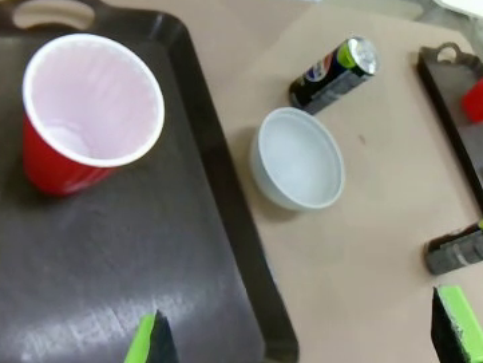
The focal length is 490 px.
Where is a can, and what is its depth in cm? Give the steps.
Position in the image: (352, 63)
Edge pixels: (322, 59), (345, 94)
Apparent size = √((345 − 322)² + (94 − 59)²) = 42 px
Real size ≈ 4.8 cm
Depth = focal length × real size / apparent size = 490 × 4.8 / 42 = 56.0 cm
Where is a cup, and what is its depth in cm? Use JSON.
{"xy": [94, 99], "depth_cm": 36.9}
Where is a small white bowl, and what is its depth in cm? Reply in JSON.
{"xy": [296, 157], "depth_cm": 54.8}
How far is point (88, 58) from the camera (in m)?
0.334
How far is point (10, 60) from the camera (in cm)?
38.9
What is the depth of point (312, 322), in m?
0.469
